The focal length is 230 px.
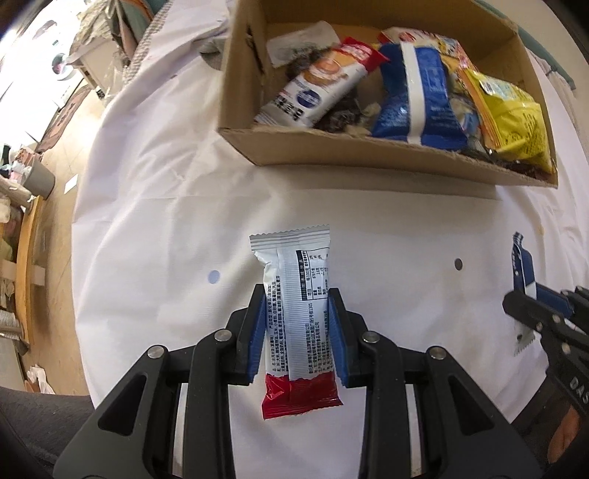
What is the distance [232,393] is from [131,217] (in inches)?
6.27

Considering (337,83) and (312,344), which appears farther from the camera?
(337,83)

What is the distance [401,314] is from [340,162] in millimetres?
120

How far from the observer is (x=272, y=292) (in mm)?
110

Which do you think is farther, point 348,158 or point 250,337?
point 348,158

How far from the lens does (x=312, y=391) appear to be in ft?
0.304

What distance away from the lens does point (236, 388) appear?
12.6 cm

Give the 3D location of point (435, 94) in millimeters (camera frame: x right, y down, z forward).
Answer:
(86, -87, 99)

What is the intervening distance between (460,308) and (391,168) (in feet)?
0.427

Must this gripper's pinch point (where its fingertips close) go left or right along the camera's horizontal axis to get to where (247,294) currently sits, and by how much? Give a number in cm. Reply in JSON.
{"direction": "left", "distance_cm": 3.3}

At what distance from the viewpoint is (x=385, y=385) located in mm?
53

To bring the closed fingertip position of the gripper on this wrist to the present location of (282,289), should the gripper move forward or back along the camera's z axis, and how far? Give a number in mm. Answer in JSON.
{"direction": "back", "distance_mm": 21}

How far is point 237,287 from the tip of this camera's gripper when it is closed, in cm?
4.4

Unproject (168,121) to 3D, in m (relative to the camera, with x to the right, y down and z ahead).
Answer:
(-0.136, -0.122, 0.192)

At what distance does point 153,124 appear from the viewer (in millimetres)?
192

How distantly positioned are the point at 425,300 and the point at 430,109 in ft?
0.438

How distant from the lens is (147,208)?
0.158 metres

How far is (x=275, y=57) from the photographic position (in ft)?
0.562

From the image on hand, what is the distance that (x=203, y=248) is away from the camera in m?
0.155

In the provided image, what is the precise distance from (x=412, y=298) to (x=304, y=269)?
93mm

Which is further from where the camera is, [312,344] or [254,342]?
[312,344]

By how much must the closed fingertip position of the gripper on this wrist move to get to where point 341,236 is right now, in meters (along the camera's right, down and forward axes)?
(0.033, -0.035, 0.030)

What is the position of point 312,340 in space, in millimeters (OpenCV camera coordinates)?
(8, 50, 102)

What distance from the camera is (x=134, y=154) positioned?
18.6cm

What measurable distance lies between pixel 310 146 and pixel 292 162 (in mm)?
51

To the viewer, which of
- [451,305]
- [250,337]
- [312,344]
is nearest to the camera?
[250,337]

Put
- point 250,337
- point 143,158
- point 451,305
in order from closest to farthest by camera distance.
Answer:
point 250,337, point 451,305, point 143,158
